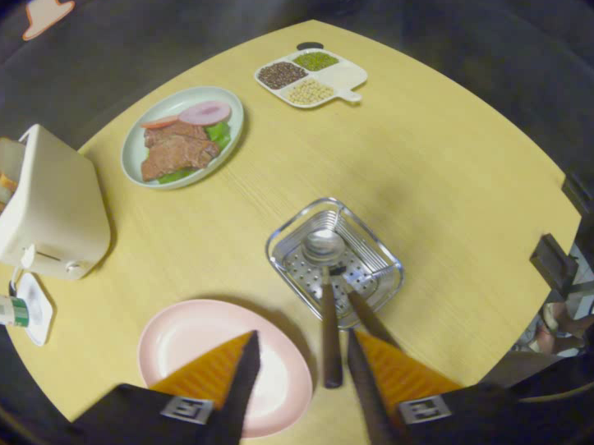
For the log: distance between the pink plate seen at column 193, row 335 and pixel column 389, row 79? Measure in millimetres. 547
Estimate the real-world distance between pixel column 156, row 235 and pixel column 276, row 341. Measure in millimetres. 215
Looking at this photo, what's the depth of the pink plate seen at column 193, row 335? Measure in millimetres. 267
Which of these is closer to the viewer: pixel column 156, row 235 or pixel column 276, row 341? pixel column 276, row 341
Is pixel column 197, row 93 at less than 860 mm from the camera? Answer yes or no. yes
